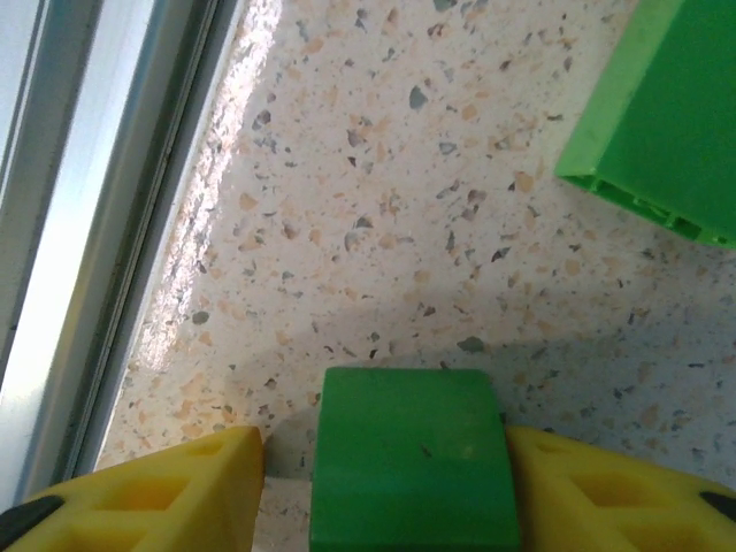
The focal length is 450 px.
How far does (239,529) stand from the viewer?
0.256 feet

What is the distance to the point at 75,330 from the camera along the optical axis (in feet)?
0.300

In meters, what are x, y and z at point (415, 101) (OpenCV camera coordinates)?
(0.008, -0.032, 0.081)

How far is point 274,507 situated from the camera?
9.8 centimetres

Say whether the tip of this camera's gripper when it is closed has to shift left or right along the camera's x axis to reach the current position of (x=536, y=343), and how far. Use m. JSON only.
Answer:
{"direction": "right", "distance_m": 0.032}

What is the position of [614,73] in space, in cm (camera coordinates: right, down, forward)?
(4.1, -3.4, 7.4)

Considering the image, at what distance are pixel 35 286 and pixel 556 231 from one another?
0.339 feet

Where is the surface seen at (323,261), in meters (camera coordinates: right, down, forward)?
(-0.009, -0.004, 0.087)

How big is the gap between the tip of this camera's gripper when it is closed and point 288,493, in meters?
0.023

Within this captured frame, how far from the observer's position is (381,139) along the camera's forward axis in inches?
3.24

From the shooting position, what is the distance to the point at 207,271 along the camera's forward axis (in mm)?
87

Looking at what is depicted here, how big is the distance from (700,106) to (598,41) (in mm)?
22

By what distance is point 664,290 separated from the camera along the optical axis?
8.7 centimetres

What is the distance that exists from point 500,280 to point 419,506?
0.142 ft

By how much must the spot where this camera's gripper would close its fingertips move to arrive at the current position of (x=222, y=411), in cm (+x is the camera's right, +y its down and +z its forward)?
(-3.2, -0.8, 0.0)

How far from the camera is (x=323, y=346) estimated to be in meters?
0.090

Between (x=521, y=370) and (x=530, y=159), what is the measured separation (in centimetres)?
4.1

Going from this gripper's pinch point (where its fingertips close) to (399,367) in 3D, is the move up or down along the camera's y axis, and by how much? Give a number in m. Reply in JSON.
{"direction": "up", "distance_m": 0.017}

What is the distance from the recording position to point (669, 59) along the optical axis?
65mm

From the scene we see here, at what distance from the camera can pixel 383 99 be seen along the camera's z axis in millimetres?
81
